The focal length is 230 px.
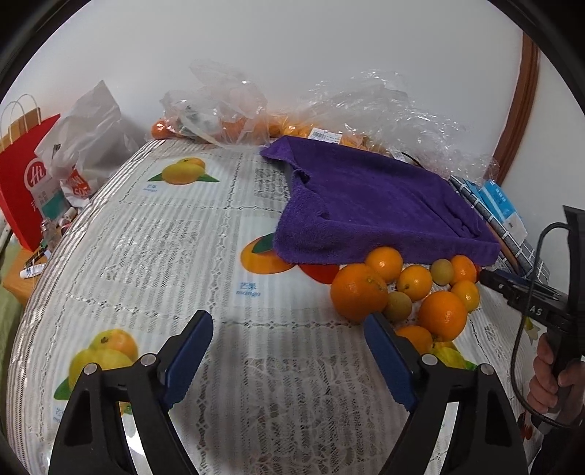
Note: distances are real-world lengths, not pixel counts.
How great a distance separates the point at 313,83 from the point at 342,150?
8.24 inches

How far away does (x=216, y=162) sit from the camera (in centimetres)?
27.6

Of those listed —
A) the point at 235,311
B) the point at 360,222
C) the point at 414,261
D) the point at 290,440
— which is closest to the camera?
the point at 290,440

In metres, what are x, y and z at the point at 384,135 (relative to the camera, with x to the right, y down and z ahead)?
(0.205, -0.254, 0.402)

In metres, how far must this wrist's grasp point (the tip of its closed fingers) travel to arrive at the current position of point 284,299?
0.03

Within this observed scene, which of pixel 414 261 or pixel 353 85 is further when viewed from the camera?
pixel 353 85

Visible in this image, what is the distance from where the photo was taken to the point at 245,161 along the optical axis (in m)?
0.29

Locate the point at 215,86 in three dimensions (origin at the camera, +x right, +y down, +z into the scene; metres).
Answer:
(-0.092, -0.209, 0.211)

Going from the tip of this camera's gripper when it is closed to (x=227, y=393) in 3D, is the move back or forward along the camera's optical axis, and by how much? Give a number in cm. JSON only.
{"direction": "back", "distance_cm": 2.7}

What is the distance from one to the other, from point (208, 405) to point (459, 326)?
0.584 feet

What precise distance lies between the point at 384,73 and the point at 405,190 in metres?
0.30

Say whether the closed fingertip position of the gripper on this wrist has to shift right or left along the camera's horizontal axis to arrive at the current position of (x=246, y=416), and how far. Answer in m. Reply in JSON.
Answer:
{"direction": "left", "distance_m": 0.023}

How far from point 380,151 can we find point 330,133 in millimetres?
105

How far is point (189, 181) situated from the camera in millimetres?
236

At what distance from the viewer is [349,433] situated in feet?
0.31

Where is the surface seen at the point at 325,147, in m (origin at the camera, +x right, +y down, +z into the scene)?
(0.056, -0.161, 0.313)

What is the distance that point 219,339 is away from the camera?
0.412 feet

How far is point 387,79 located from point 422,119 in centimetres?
12.7

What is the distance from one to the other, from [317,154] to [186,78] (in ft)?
1.14

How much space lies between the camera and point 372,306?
137mm

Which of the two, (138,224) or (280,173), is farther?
(280,173)

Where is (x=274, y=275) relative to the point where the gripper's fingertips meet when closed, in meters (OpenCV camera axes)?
(-0.011, -0.018, 0.039)

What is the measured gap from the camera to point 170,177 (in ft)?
0.77

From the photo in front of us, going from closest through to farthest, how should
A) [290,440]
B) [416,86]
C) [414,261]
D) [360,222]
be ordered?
[290,440]
[414,261]
[360,222]
[416,86]

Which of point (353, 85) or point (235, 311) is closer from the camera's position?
point (235, 311)

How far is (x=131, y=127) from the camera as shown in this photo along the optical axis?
384 mm

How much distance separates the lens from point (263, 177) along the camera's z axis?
0.27 meters
